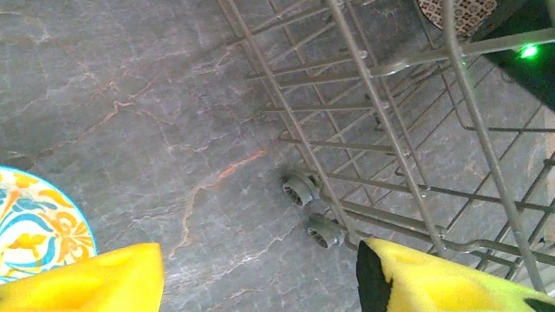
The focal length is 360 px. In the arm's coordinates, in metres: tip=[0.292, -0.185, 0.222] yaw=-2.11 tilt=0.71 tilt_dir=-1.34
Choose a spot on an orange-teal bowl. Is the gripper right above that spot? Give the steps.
Orange-teal bowl: pixel (14, 225)
Going straight down, the gripper lands at: (116, 175)
Error right in the picture ≈ -0.063 m
Error up in the picture ≈ -0.023 m
Picture right, in the arm's axes = (cos(yaw), sin(yaw)) = (cos(-2.11), sin(-2.11)) = (-0.513, -0.858)
Picture up, in the arm's axes = (-sin(yaw), cos(yaw)) = (0.858, -0.513)
Move = error right × picture right + error up × picture up = -0.063 × (-0.513, -0.858) + (-0.023) × (0.858, -0.513) = (0.013, 0.066) m
Goal = tip + move = (0.292, -0.185) + (0.013, 0.066) = (0.305, -0.119) m
Length of the move = √(0.013² + 0.066²) = 0.067 m
Lined up (within 0.02 m)? 0.067 ≥ 0.02, so no
